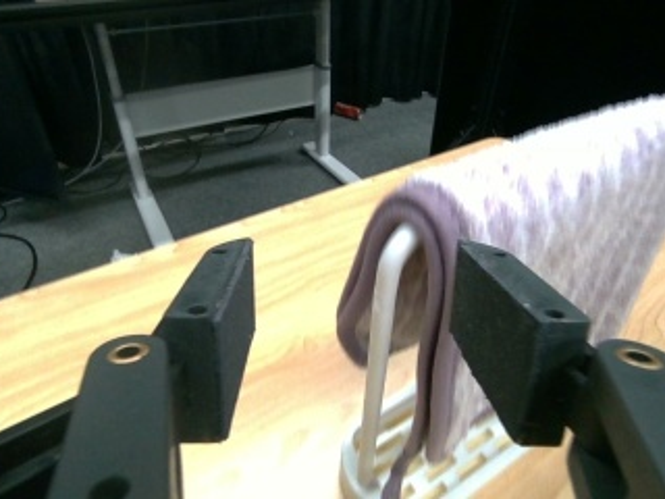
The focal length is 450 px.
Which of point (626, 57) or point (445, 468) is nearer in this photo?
point (445, 468)

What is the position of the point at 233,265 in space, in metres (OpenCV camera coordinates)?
(-0.020, 0.003, 0.089)

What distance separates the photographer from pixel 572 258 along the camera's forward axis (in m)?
0.18

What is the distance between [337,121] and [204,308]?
2.33 meters

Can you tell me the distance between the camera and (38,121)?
1245 mm

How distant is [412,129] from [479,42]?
85.8 centimetres

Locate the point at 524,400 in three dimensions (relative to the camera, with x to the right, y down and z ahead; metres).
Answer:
(0.031, 0.025, 0.075)

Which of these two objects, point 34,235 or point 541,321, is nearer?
point 541,321

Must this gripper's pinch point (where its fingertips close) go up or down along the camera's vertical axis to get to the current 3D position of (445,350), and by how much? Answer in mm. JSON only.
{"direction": "down", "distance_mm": 28}

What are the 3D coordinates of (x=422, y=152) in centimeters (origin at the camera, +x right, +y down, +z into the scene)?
(40.1, -43.2, 204.0)

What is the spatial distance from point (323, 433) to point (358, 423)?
24mm

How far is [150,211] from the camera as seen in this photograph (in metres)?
1.52

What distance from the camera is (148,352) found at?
6.5 cm

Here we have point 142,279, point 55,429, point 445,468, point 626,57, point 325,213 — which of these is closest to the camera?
point 55,429

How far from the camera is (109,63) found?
1327 millimetres

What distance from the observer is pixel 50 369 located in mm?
318

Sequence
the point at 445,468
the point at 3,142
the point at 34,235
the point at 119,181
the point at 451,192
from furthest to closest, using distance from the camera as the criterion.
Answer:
the point at 119,181 > the point at 34,235 > the point at 3,142 > the point at 445,468 > the point at 451,192

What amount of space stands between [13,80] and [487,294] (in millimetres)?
1481

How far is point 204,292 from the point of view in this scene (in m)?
0.08

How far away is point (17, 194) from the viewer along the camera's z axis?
1.45m

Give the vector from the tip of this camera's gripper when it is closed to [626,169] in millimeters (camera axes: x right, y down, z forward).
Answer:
(107, -38, 61)

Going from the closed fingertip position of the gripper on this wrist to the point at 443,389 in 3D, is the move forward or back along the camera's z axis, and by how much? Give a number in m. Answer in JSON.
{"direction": "forward", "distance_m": 0.059}

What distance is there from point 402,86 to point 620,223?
8.111ft

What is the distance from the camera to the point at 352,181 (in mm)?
1736

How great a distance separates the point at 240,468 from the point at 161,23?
6.005 ft

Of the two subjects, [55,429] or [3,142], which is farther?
[3,142]

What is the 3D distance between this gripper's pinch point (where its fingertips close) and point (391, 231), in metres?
0.04
